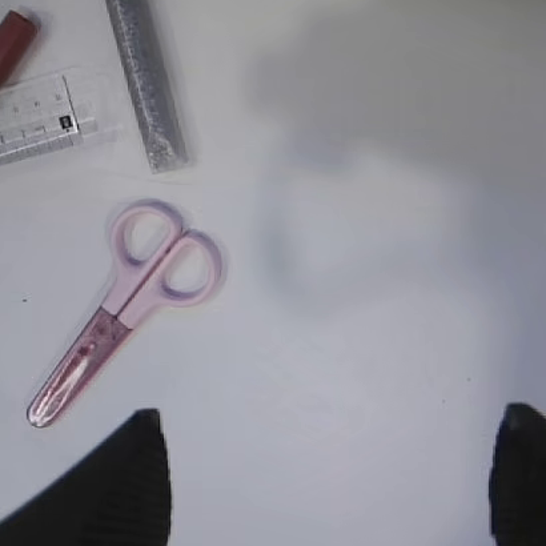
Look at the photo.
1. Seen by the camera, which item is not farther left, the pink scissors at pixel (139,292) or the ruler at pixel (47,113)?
the pink scissors
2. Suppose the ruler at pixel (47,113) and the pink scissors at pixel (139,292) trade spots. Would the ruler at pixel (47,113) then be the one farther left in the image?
no
